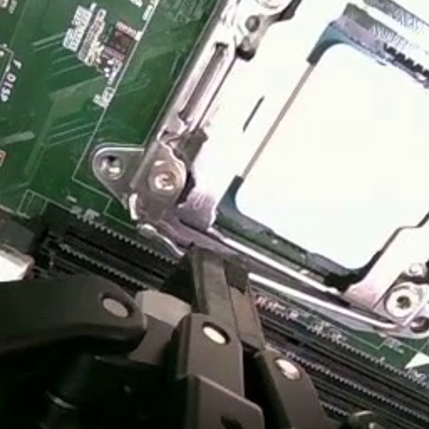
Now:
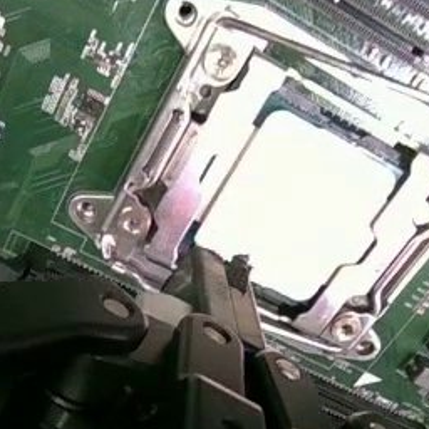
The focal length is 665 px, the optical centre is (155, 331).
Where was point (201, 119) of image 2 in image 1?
[248, 56]
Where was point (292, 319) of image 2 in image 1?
[342, 290]
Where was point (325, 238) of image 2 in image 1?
[384, 196]
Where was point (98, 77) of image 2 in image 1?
[128, 8]
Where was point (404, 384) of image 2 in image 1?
out of view
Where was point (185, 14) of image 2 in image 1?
out of view
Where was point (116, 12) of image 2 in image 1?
out of view
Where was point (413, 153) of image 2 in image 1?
out of view
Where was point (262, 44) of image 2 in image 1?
out of view
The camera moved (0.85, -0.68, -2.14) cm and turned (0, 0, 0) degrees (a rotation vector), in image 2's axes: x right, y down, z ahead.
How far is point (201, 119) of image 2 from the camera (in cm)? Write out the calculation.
Match in image 1: (248, 56)
Lens distortion: small
Without the rotation = (248, 56) rotated by (0, 0, 0) degrees = (248, 56)
Shift in y = 56 - 119 = -63 px
Pixels from centre = 56 - 331 = -275 px
Depth = (focal length * move down - pixels from centre * move ahead) / shift = (665 * (-0.68) - (-275) * (-2.14)) / (-63) = (-452.2 - 588.5) / (-63) = -1040.7 / (-63) = 16.5 cm
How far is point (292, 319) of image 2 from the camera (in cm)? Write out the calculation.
Match in image 1: (342, 290)
Lens distortion: small
Without the rotation = (342, 290) rotated by (0, 0, 0) degrees = (342, 290)
Shift in x = 342 - 292 = 50 px
Pixels from centre = 342 - 155 = 187 px
Depth = (focal length * move right - pixels from centre * move ahead) / shift = (665 * 0.85 - 187 * (-2.14)) / 50 = (565.25 - (-400.18)) / 50 = 965.43 / 50 = 19.3 cm
